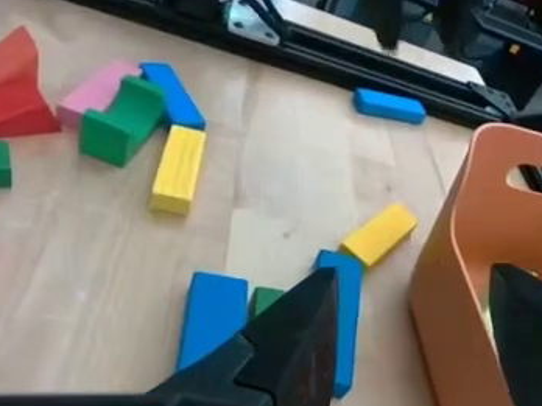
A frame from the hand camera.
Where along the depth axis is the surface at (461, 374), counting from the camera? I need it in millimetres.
243 mm.
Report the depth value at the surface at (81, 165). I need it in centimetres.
33.0 cm.
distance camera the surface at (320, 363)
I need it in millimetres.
86 mm.
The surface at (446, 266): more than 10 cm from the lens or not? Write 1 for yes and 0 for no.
1
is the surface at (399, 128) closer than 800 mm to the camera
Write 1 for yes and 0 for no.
1
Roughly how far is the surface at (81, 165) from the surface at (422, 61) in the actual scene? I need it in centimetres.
43.3 cm.
